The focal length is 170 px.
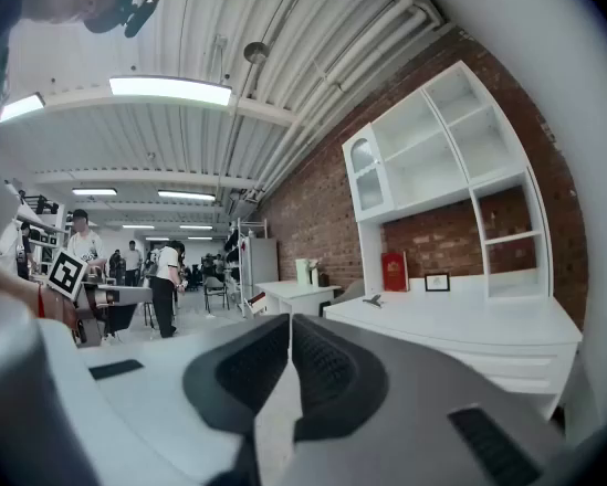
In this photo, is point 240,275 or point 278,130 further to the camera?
point 240,275

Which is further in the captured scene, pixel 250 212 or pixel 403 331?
pixel 250 212

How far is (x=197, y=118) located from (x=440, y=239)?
115.29 inches

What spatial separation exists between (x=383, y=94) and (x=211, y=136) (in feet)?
7.679

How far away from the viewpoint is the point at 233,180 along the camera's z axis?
3270 millimetres

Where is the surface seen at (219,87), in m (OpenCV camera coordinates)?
(-0.751, -1.407, 1.051)

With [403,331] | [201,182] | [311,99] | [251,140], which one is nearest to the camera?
[403,331]

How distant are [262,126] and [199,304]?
169.55 inches

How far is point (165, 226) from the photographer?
4263 mm

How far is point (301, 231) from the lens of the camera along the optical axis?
95.69 inches

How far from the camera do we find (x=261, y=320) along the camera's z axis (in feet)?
0.336

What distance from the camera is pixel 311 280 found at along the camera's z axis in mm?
2064

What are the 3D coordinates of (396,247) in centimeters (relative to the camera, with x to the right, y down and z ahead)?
(72.0, 4.4, 121.3)

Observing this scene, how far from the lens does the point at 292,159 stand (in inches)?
91.00

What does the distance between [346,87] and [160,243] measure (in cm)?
616.7

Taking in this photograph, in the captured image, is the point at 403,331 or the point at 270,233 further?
the point at 270,233

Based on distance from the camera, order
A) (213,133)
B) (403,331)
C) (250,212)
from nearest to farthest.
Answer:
(403,331)
(213,133)
(250,212)

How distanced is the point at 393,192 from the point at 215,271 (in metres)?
4.254

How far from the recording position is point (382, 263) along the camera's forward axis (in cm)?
120.3

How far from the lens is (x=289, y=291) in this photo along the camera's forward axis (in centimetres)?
172.4

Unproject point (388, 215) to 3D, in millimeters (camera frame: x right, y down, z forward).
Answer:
(564, -174, 1034)

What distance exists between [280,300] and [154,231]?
5208 mm

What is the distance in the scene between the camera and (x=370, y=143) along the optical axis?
99.1 centimetres
